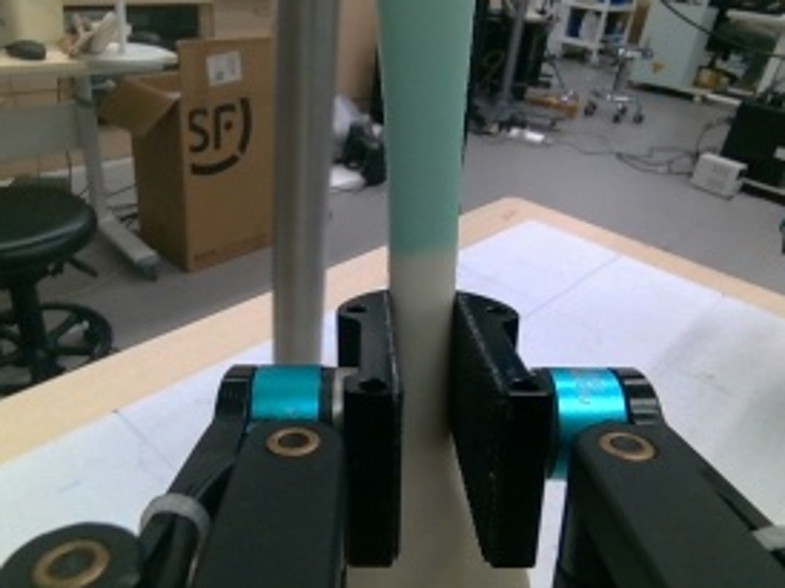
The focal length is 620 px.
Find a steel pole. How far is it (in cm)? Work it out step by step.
Pixel: (307, 156)
Edges: (273, 167), (330, 168)
Apparent span = √((330 − 273)² + (168 − 167)²) = 57 px
True span ≈ 1.8 cm
Distance = focal length × true span / apparent span = 620 × 1.8 / 57 = 19.6 cm
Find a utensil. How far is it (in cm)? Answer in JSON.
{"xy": [428, 130], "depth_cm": 8.6}
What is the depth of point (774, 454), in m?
0.479
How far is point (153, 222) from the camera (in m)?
1.926
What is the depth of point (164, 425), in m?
0.449
